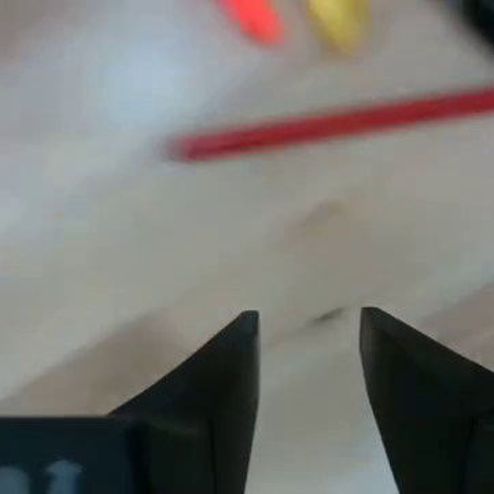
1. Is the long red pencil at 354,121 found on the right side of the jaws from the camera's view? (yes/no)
yes
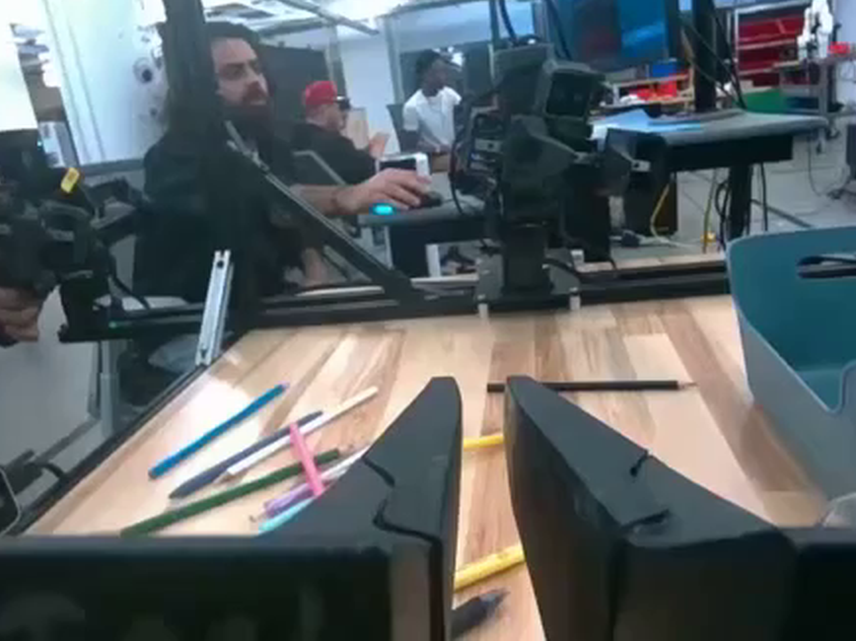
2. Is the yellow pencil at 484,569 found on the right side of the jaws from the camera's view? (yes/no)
yes
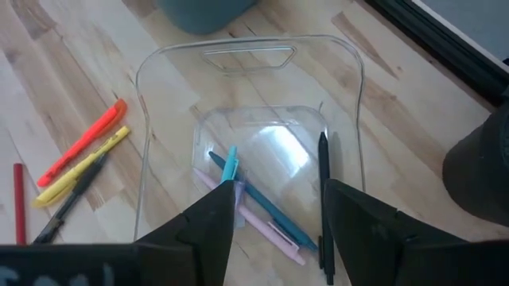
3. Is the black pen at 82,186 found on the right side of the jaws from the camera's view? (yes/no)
no
